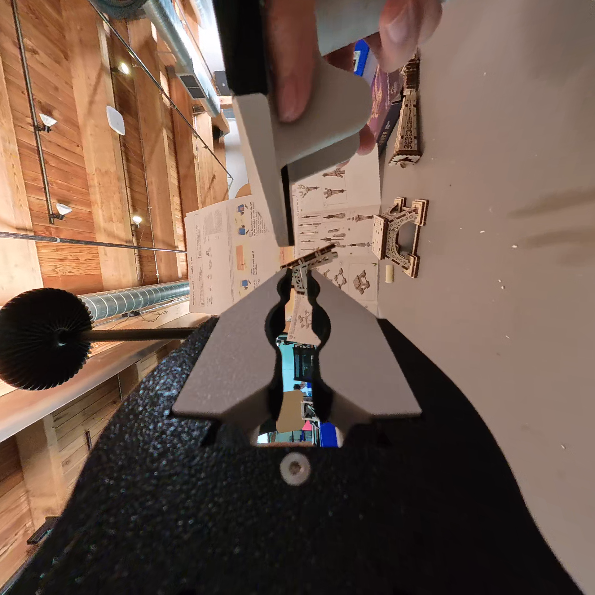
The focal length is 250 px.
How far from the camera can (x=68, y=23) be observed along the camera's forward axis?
2820 mm

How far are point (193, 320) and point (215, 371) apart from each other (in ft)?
15.38

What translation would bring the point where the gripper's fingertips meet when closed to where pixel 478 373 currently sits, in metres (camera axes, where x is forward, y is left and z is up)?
(0.035, -0.136, -0.072)

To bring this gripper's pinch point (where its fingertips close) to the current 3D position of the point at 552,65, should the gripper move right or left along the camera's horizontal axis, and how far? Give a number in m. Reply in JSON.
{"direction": "right", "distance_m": 0.127}

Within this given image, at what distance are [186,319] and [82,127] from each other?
2.79 metres

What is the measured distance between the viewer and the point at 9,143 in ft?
6.29

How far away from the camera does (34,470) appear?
223.0 cm

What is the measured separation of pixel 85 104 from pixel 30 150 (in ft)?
3.25

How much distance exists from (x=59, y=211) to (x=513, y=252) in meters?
3.58

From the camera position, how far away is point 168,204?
4.33 m

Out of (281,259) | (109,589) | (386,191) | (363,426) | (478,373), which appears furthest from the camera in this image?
(281,259)

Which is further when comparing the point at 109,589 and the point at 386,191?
the point at 386,191

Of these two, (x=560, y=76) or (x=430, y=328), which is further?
(x=430, y=328)

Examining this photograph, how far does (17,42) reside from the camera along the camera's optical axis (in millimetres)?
2338

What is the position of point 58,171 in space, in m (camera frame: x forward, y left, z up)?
(2.696, 2.582, 1.357)

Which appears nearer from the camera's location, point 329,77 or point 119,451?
point 119,451

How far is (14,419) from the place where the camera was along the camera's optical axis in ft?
4.22

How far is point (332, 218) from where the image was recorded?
0.45m

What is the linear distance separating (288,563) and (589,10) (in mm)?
220

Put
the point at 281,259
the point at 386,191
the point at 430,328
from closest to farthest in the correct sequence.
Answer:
the point at 430,328 → the point at 386,191 → the point at 281,259

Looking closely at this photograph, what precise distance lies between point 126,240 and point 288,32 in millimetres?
3848

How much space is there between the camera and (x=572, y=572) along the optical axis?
0.410 ft

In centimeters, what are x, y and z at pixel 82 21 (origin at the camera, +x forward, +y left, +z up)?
(282.6, 243.7, 312.1)

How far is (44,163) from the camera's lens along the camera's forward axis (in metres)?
2.47

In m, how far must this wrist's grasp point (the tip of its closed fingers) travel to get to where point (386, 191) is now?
0.29

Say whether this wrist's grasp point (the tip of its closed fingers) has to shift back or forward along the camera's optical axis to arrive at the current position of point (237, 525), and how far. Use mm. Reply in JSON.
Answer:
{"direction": "back", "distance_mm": 110}

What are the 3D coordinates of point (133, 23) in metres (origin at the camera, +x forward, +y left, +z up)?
(3.894, 2.555, 4.275)
